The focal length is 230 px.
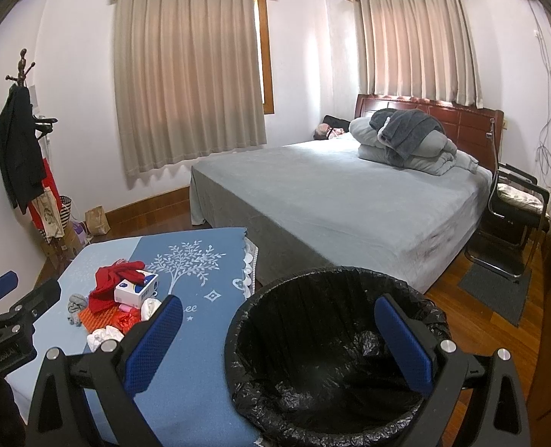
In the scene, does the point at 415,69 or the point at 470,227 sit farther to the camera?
the point at 415,69

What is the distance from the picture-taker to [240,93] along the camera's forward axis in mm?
2147

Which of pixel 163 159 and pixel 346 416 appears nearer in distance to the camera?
pixel 346 416

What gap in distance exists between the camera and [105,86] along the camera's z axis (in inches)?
56.49

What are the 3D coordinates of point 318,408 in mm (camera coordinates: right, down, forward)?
(76, 329, 315)

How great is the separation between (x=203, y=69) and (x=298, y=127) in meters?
1.407

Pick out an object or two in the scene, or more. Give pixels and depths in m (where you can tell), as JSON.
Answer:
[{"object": "floor mat", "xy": [494, 287]}, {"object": "black chair", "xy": [514, 220]}, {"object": "black-lined bin", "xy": [328, 364], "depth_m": 0.401}]

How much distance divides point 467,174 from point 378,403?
166.0 centimetres

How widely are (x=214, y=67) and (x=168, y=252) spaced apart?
6.969ft

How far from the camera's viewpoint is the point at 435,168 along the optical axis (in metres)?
1.178

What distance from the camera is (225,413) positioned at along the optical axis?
21.6 centimetres

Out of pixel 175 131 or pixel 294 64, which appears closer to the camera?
pixel 175 131

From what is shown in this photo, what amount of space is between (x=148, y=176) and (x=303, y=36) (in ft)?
8.383

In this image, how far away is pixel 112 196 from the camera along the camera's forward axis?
6.193 feet

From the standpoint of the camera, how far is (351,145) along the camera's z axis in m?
2.029

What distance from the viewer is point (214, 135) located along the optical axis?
2191 mm

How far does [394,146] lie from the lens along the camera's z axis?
1.250m

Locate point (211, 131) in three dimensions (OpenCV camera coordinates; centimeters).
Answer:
(-64.3, -92.6, 215.7)
